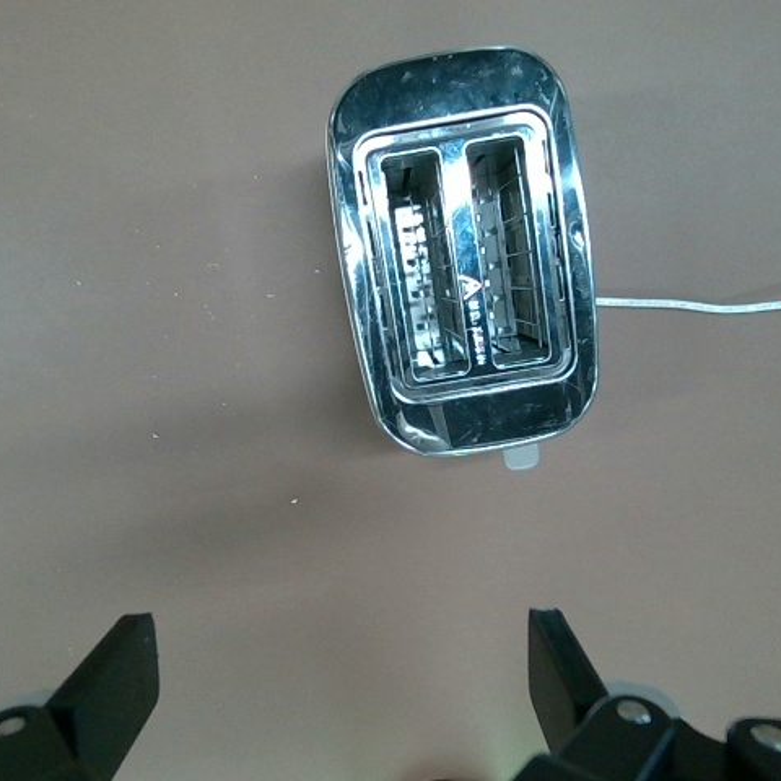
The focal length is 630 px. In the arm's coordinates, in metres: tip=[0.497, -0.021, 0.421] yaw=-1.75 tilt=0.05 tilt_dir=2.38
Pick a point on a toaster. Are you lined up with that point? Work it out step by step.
Toaster: pixel (466, 246)
Going straight down, the gripper lands at: (375, 424)
Gap right in the image ≈ 0.058 m
Gap up in the image ≈ 0.112 m
Image right, in the arm's axes = (cos(yaw), sin(yaw)) = (cos(-1.75), sin(-1.75)) = (-0.178, -0.984)
Image up, in the arm's axes = (-sin(yaw), cos(yaw)) = (0.984, -0.178)
Move = gap right × image right + gap up × image up = 0.058 × (-0.178, -0.984) + 0.112 × (0.984, -0.178) = (0.100, -0.077) m
Goal = tip + move = (0.497, -0.021) + (0.100, -0.077) = (0.597, -0.098) m
Distance to move = √(0.100² + (-0.077)²) = 0.126 m
Lined up (within 0.02 m)? 0.126 ≥ 0.02, so no
